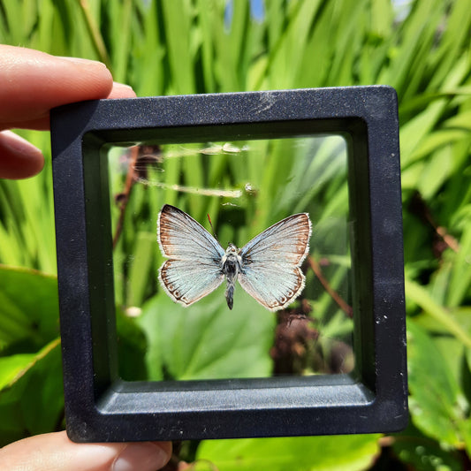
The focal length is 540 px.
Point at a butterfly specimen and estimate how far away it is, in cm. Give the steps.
Position in the image: (233, 262)
Opposite edges: (163, 254), (299, 264)
Apparent span = √((299 - 163)² + (264 - 254)²) = 136 px
Real span ≈ 3.0 cm
Depth = focal length × real span / apparent span = 540 × 3.0 / 136 = 11.9 cm
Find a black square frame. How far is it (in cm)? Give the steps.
Position in the image: (231, 396)
Opposite edges: (62, 345), (398, 194)
Apparent span = √((398 - 62)² + (345 - 194)²) = 368 px
Real span ≈ 7.6 cm
Depth = focal length × real span / apparent span = 540 × 7.6 / 368 = 11.2 cm
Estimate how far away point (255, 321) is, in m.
0.123
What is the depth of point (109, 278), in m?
0.120
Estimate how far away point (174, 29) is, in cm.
14.3
